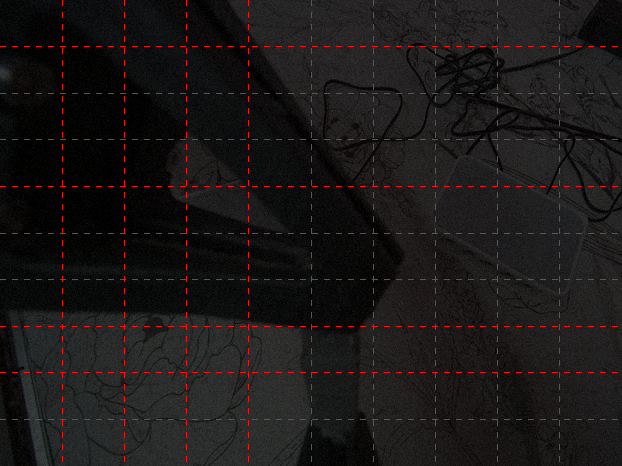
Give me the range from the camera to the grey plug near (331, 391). Depth: 7.9 cm.
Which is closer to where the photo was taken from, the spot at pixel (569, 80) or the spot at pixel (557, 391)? The spot at pixel (557, 391) is closer.
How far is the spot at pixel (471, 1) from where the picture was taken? Around 35.8 cm.
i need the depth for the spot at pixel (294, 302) 6.1 cm or so.
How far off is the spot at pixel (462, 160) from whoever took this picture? That's 25.0 cm.
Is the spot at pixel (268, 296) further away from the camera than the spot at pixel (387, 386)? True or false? False
